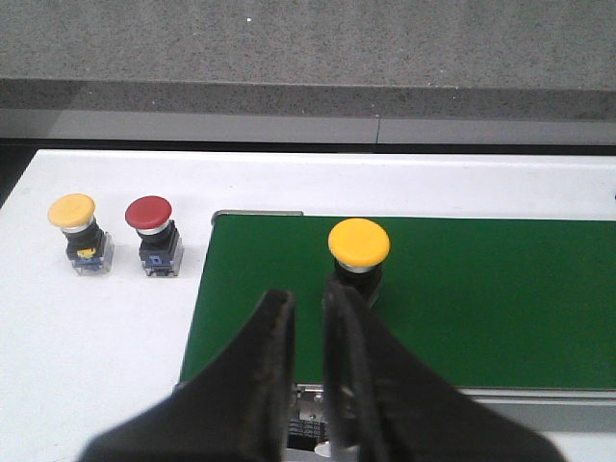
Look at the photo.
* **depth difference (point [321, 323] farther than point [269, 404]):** 0.266 m
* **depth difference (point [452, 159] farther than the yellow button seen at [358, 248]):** 0.267 m
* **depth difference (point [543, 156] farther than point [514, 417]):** 0.219 m
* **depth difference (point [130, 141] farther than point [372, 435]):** 0.511 m
